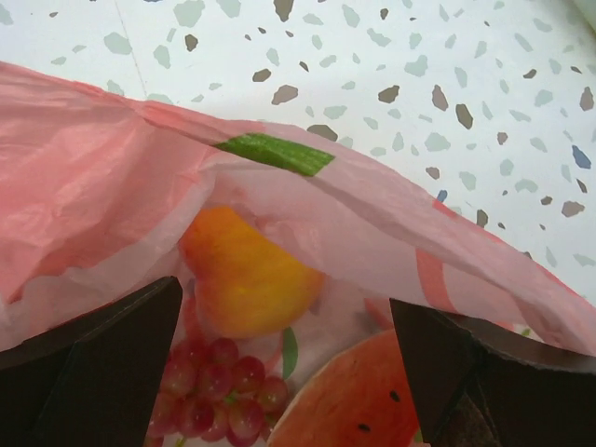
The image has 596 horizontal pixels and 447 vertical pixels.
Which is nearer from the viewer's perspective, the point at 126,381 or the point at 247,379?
the point at 126,381

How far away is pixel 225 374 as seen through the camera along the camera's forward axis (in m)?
0.196

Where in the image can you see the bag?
[94,178]

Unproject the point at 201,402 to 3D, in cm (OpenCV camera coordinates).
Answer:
(-5.4, 9.3, 18.9)

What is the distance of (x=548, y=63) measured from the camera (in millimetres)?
295

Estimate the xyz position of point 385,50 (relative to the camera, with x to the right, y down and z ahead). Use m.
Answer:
(0.061, -0.132, 0.270)

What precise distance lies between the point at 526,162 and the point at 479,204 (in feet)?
0.183

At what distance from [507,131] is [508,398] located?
0.861 ft

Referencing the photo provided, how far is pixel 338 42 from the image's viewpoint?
0.264 m

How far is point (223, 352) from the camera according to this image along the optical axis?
0.202 metres

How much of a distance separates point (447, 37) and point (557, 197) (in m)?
0.150

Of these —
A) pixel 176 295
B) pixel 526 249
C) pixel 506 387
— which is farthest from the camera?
pixel 526 249

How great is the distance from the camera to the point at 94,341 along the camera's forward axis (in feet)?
0.285

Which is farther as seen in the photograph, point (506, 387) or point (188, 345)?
point (188, 345)

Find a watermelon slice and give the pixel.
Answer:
(363, 401)

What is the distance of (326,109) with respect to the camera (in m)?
0.253

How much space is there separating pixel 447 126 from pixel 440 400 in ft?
0.721

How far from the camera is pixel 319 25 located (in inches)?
10.39

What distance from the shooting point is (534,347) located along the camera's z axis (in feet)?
0.262
